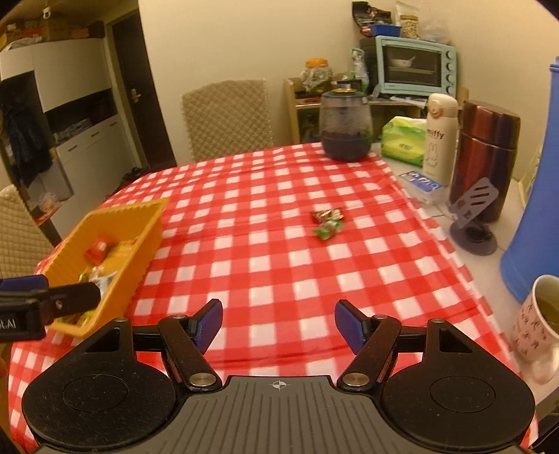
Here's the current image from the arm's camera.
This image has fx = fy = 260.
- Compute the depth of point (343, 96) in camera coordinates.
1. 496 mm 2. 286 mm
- 1
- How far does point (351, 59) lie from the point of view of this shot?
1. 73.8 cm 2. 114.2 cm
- 2
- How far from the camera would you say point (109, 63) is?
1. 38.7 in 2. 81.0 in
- 2
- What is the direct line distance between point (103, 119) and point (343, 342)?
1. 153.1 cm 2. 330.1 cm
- 2
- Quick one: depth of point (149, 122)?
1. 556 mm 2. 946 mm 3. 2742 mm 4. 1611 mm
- 3
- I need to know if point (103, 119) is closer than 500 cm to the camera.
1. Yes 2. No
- 1
